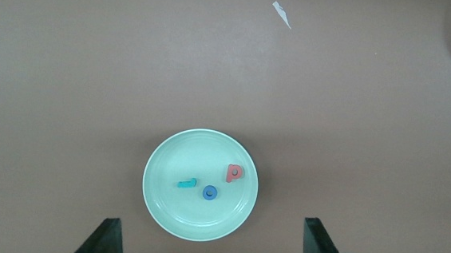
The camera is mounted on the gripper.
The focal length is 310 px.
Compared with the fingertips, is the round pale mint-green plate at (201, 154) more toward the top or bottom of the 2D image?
top

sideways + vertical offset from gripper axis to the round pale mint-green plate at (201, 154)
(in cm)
left 4.7 centimetres, then down 5.4 centimetres

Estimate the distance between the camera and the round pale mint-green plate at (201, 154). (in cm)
55.0 centimetres

